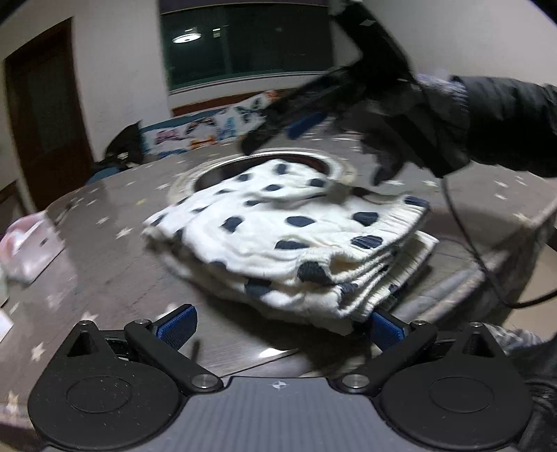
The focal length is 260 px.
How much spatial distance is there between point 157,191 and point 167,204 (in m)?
0.08

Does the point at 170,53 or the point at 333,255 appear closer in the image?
the point at 333,255

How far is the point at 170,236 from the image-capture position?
0.21 meters

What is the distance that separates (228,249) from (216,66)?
9.926 ft

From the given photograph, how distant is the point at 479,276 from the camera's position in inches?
6.92

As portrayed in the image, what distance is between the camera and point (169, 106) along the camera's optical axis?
6.097ft

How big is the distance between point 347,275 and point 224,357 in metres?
0.09

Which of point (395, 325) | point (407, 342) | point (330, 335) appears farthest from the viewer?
point (330, 335)

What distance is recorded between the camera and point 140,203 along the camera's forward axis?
15.17 inches

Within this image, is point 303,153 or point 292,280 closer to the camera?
point 292,280

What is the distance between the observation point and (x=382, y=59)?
159 millimetres

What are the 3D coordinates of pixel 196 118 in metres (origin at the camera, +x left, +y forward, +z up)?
(0.663, 1.806, 0.996)

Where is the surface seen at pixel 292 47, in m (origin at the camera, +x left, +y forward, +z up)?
(-0.149, 2.476, 2.392)

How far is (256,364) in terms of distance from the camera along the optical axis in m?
0.14

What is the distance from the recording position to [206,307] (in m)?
0.19

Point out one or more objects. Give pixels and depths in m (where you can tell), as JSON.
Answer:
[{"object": "black cable", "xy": [470, 243]}, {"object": "grey star-patterned table", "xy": [104, 250], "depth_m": 0.270}]

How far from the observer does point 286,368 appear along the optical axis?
14.0cm

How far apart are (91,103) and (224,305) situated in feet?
7.88
